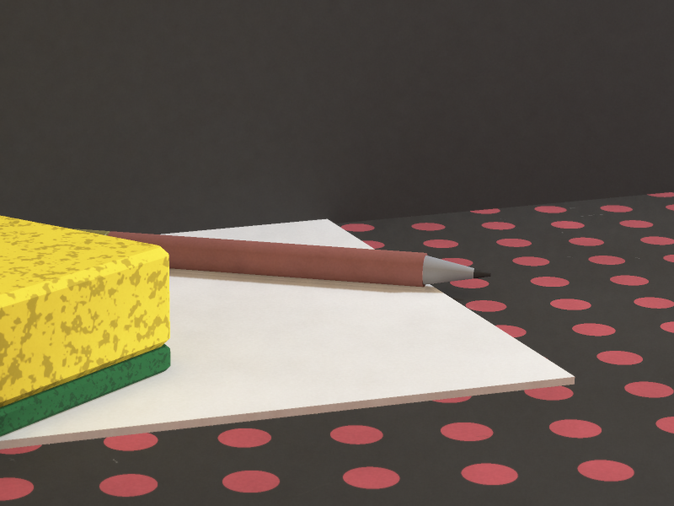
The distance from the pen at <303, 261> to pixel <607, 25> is 177 mm.
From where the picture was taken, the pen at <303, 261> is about 451 mm away.
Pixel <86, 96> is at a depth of 486 mm.
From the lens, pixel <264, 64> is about 509 mm away.
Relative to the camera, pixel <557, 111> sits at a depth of 562 mm.
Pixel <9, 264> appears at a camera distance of 348 mm.
